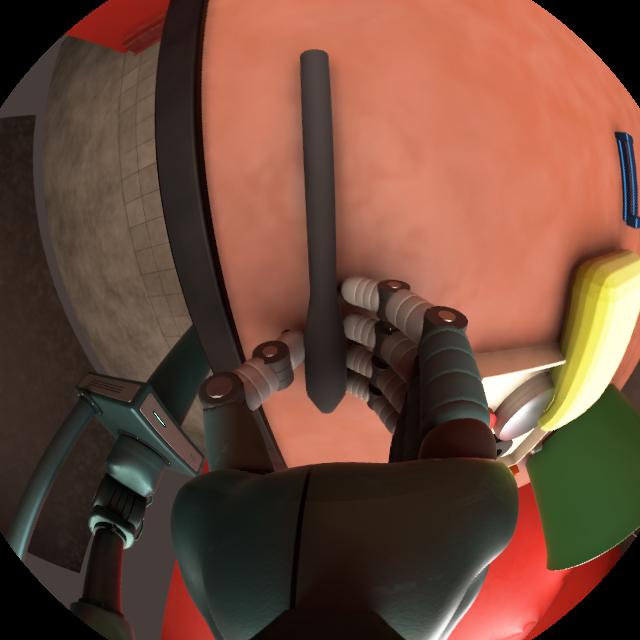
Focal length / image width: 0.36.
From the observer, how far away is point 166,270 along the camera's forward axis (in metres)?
1.011

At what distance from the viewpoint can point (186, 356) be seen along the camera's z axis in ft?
2.204

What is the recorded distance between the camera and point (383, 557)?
1.7 centimetres

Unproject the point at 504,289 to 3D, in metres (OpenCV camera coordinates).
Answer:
(0.129, -0.021, 0.125)

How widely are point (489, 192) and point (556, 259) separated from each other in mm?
90

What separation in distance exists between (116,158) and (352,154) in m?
1.472

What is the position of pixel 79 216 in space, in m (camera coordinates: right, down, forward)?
(-1.570, -0.676, 0.803)

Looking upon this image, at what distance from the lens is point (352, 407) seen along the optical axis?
7.34 inches

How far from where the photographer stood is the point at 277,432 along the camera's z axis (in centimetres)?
21.3

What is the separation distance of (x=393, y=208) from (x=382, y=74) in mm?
79

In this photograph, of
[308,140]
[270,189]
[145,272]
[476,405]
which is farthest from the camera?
[145,272]

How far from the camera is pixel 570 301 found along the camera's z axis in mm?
112

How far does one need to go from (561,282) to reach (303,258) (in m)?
0.211

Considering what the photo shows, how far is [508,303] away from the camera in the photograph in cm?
13.0

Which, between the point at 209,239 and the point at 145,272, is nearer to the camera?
the point at 209,239

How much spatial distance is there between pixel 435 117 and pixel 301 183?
0.083 m

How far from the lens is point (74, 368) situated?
127.2cm

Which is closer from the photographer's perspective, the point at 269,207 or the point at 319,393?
the point at 269,207

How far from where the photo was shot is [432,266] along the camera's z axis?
0.122 metres

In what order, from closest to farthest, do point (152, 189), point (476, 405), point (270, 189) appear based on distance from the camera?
point (476, 405) < point (270, 189) < point (152, 189)

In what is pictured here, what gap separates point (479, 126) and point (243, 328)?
0.196 metres

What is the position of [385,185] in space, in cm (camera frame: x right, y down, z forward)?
(3.3, -6.9, 10.1)

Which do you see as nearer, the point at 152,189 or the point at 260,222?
the point at 260,222
